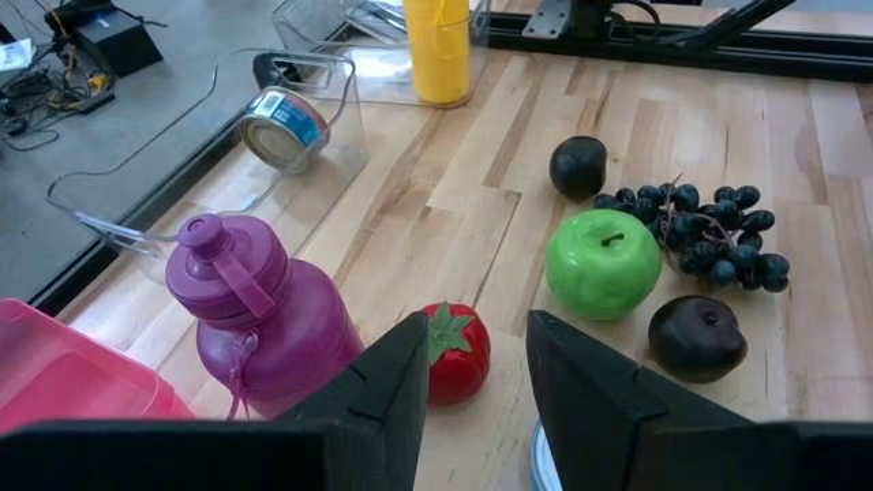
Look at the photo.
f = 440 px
The breadth of the green apple at (604, 253) is about 7.7 centimetres.
